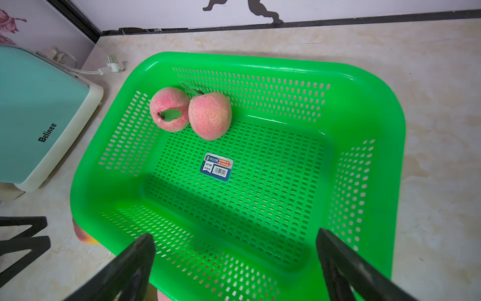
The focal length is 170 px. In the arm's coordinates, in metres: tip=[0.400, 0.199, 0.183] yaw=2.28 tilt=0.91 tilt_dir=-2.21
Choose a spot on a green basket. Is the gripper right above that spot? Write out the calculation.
Green basket: at (313, 141)
Where the gripper would land: (267, 231)
Gap right in the image ≈ 0.079 m
Gap up in the image ≈ 0.121 m
Image right, in the arm's axes = (cos(yaw), sin(yaw)) = (cos(2.28), sin(2.28)) = (-0.651, 0.759)
Image up, in the arm's axes = (-sin(yaw), cos(yaw)) = (-0.759, -0.651)
Move = gap right * image right + gap up * image up = 0.079 * (-0.651, 0.759) + 0.121 * (-0.759, -0.651) = (-0.143, -0.019) m
New position = tip + move = (0.400, 0.199) + (-0.143, -0.019) = (0.257, 0.180) m
Distance to move = sqrt((-0.143)^2 + (-0.019)^2) = 0.144 m
Lined up (within 0.02 m)? 0.144 >= 0.02, so no
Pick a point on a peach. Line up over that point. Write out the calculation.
Peach: at (209, 108)
Where the gripper would land: (267, 231)
Gap right in the image ≈ -0.069 m
Gap up in the image ≈ 0.159 m
Image right, in the arm's axes = (cos(yaw), sin(yaw)) = (cos(2.28), sin(2.28)) = (-0.651, 0.759)
Image up, in the arm's axes = (-sin(yaw), cos(yaw)) = (-0.759, -0.651)
Move = gap right * image right + gap up * image up = -0.069 * (-0.651, 0.759) + 0.159 * (-0.759, -0.651) = (-0.076, -0.156) m
New position = tip + move = (0.400, 0.199) + (-0.076, -0.156) = (0.324, 0.043) m
Distance to move = sqrt((-0.076)^2 + (-0.156)^2) = 0.174 m
Lined up before moving (within 0.02 m)? 0.174 >= 0.02, so no
